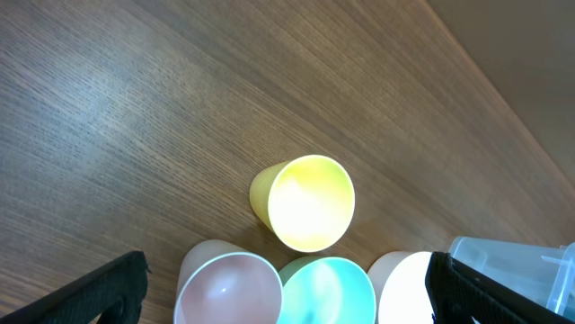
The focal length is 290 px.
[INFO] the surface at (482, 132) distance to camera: 44cm
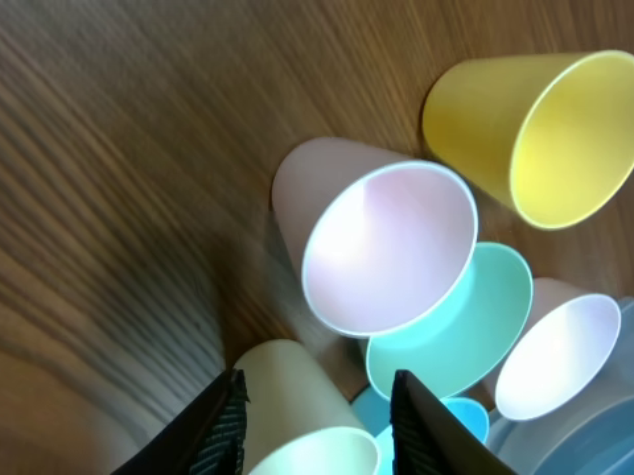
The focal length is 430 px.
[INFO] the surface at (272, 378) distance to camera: 24cm
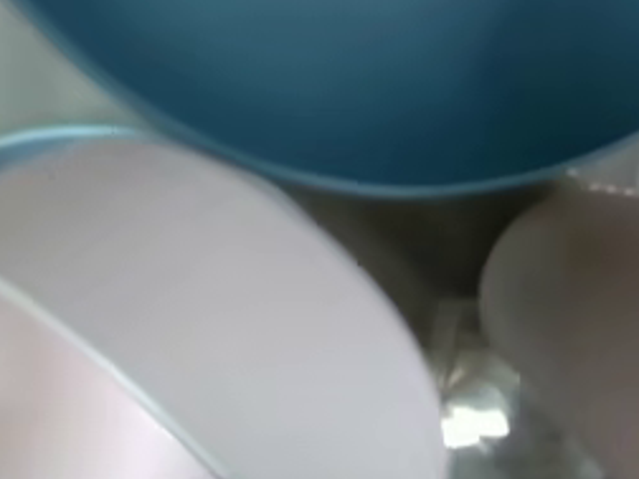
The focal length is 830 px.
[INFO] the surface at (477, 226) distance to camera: 25cm
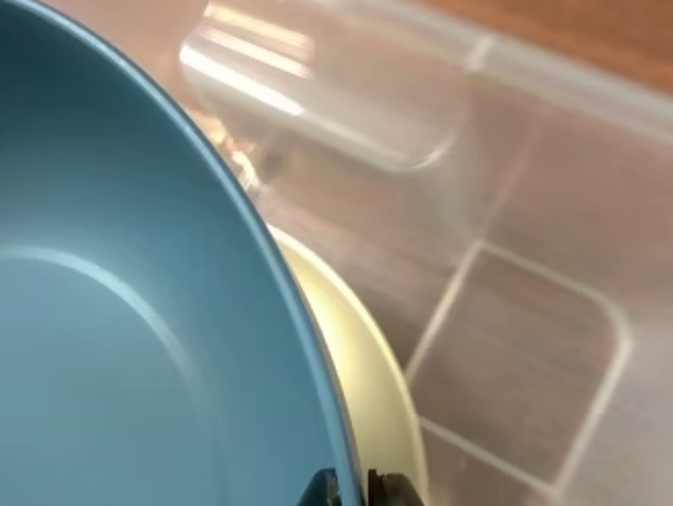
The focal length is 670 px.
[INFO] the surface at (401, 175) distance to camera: 19cm
